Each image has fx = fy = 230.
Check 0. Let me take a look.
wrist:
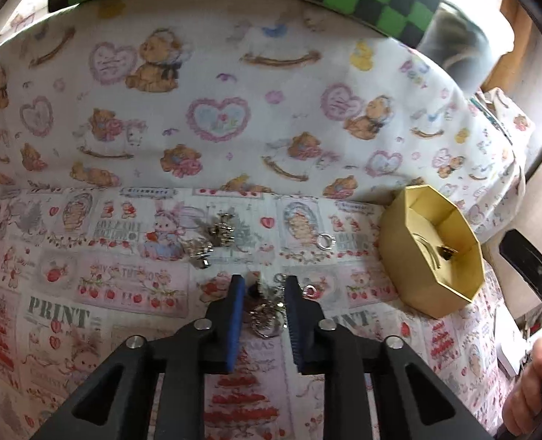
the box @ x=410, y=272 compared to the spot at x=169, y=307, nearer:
spot at x=169, y=307
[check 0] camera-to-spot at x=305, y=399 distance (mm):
97
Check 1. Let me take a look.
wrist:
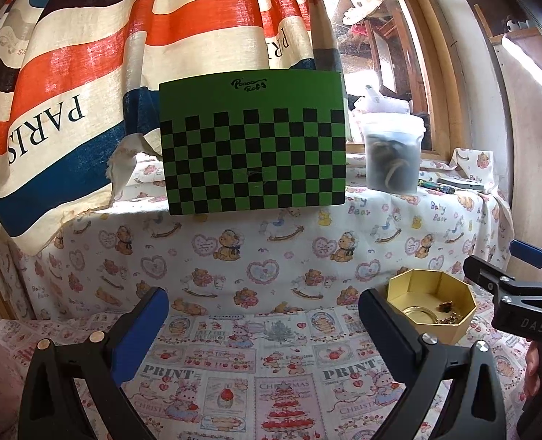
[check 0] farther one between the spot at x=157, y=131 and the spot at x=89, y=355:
spot at x=157, y=131
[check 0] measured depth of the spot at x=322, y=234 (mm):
169
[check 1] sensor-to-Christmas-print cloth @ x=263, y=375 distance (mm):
174
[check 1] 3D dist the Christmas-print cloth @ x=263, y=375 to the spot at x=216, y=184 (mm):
184
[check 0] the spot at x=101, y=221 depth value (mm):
123
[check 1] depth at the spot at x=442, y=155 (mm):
390
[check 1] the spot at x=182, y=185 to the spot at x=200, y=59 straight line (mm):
202
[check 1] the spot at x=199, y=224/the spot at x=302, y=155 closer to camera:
spot at x=302, y=155
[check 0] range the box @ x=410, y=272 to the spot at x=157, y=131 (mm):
199
